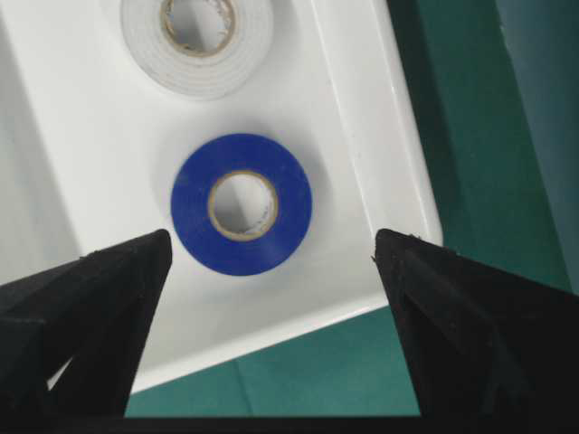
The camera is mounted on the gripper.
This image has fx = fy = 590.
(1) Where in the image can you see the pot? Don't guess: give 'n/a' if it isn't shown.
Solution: n/a
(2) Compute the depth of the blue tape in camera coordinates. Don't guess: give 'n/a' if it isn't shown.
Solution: The depth is 12.0 inches.
